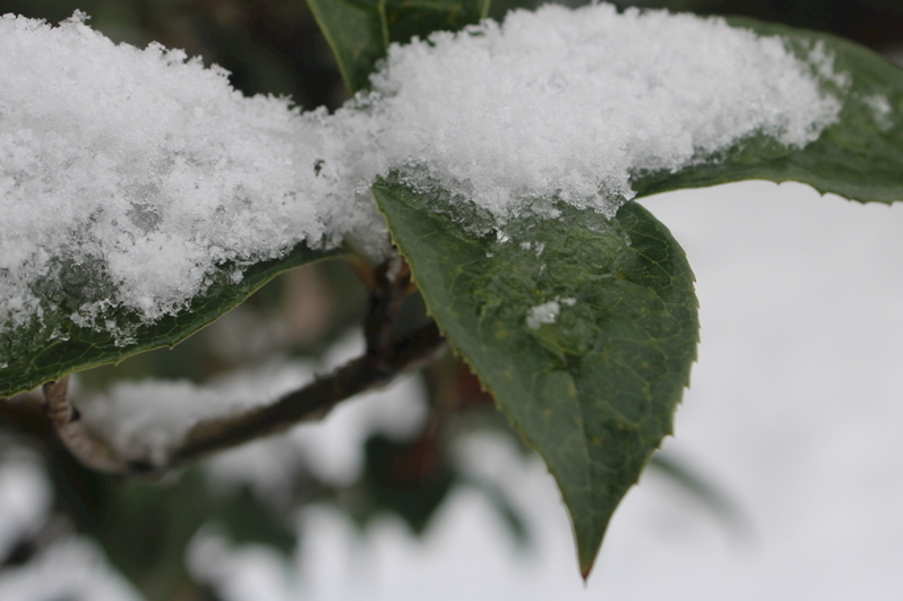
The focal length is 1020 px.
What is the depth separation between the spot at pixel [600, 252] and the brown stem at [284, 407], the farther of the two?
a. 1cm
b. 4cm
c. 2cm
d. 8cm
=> c.
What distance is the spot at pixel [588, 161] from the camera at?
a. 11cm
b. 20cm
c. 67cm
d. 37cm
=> a.
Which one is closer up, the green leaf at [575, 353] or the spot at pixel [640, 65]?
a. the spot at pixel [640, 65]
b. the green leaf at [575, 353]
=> b.
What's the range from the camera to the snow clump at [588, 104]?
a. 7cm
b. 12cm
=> b.
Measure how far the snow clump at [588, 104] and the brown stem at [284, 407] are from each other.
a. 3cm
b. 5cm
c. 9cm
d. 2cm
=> b.
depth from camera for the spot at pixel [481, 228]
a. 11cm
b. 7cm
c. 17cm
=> a.
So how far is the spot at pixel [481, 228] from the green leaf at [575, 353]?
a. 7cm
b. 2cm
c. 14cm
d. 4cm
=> b.
